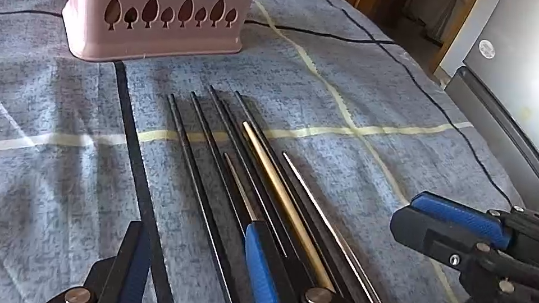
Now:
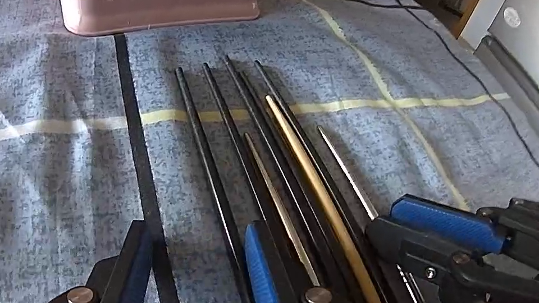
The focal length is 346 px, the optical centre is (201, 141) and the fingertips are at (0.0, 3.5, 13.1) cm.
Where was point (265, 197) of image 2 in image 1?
[240, 205]
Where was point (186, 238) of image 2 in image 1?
[175, 233]
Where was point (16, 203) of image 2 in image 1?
[33, 201]
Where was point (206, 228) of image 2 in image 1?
[192, 226]
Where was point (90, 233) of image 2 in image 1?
[96, 226]
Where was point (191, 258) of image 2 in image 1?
[179, 249]
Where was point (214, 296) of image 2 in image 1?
[197, 281]
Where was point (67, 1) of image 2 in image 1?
[72, 28]
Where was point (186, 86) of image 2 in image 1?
[177, 110]
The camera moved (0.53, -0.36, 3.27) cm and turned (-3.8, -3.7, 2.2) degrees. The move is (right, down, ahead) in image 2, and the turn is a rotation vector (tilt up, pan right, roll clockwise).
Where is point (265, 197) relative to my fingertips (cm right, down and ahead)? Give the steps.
Match in image 1: (240, 205)
Lens distortion: small
Corrected for the turn = (240, 205) rotated by (3.8, 3.7, -2.2) degrees = (264, 180)
Parallax in y = 180 - 197 = -17 px
Pixels from centre = 180 - 141 = 39 px
Depth = (focal length × move down - pixels from centre × move ahead) / parallax = (346 × (-0.36) - 39 × 3.27) / (-17) = (-124.56 - 127.53) / (-17) = -252.09 / (-17) = 14.8 cm
Right of the camera = (x - centre x) × depth / focal length = (265 - 201) × 14.8 / 346 = 2.7 cm
Down from the camera = (y - centre y) × depth / focal length = (197 - 141) × 14.8 / 346 = 2.4 cm
Offset = (right, down, depth) - fingertips = (2.7, 2.4, 14.8) - (0.0, 3.5, 13.1) = (2.7, -1.1, 1.7) cm
Between the fingers? no
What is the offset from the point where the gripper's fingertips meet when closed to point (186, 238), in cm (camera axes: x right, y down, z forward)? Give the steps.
Match in image 1: (175, 233)
Lens distortion: small
Corrected for the turn = (175, 233) rotated by (3.8, 3.7, -2.2) degrees = (201, 209)
Parallax in y = 209 - 238 = -29 px
Pixels from centre = 209 - 141 = 68 px
Depth = (focal length × move down - pixels from centre × move ahead) / parallax = (346 × (-0.36) - 68 × 3.27) / (-29) = (-124.56 - 222.36) / (-29) = -346.92 / (-29) = 12.0 cm
Right of the camera = (x - centre x) × depth / focal length = (186 - 201) × 12.0 / 346 = -0.5 cm
Down from the camera = (y - centre y) × depth / focal length = (238 - 141) × 12.0 / 346 = 3.4 cm
Offset = (right, down, depth) - fingertips = (-0.5, 3.4, 12.0) - (0.0, 3.5, 13.1) = (-0.5, -0.1, -1.1) cm
Between the fingers? yes
